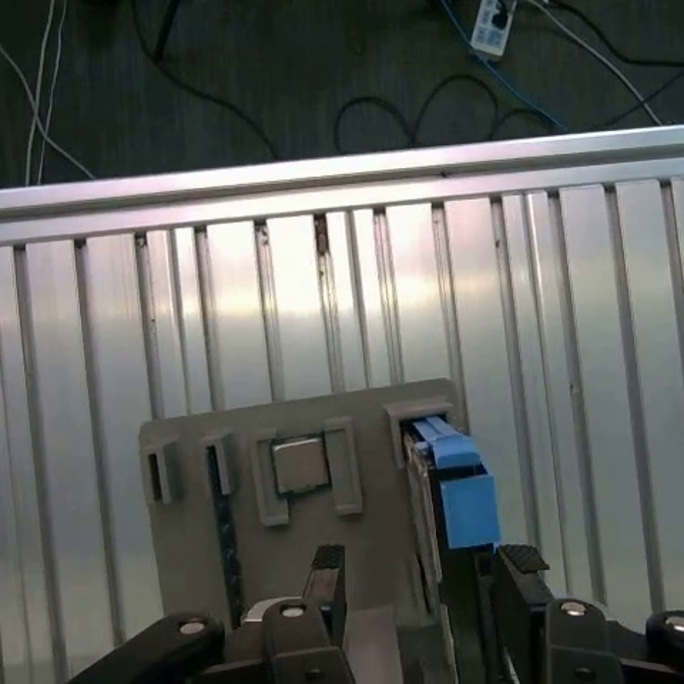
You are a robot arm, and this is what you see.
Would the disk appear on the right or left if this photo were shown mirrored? left
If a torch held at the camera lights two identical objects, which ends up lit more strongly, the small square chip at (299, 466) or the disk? the disk
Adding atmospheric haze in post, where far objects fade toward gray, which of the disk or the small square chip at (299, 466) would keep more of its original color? the disk
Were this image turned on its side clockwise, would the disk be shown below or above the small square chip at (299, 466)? below
